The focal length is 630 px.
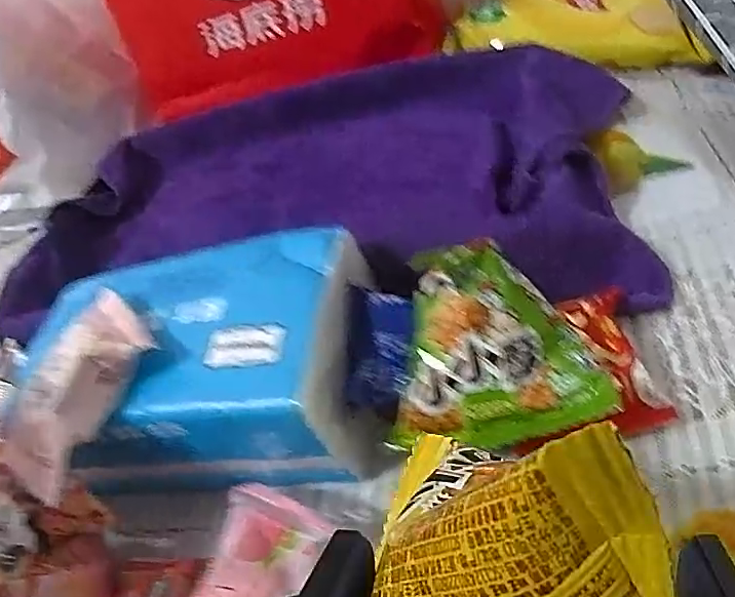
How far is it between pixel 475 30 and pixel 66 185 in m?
0.353

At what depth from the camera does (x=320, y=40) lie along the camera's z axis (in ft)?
1.381

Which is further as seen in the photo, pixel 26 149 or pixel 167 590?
pixel 26 149

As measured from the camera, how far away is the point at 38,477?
0.195 m

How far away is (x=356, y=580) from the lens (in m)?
0.093

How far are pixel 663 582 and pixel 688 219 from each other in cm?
23.9

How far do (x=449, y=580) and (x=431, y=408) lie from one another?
0.113 metres

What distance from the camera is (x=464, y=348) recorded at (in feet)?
0.614

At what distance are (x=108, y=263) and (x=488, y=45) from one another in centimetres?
29.5

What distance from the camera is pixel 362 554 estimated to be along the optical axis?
9.8 cm

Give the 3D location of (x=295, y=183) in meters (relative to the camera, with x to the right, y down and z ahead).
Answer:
(-0.048, -0.073, 0.399)

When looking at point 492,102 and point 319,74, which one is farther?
point 319,74

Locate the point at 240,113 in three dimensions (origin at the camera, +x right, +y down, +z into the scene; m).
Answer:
(-0.099, -0.138, 0.456)

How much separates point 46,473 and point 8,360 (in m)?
0.173

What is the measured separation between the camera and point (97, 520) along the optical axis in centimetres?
21.0

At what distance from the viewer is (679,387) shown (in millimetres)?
210

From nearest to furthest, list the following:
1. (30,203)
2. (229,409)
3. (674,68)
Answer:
(229,409), (674,68), (30,203)

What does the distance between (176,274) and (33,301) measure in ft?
0.598

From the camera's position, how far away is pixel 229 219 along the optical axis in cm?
39.4

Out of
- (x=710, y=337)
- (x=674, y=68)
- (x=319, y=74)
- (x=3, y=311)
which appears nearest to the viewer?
(x=710, y=337)

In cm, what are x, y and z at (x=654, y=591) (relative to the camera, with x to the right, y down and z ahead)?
(3.8, 4.0, 7.3)

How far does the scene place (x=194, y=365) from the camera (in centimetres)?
21.3

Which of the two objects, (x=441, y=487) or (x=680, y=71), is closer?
(x=441, y=487)
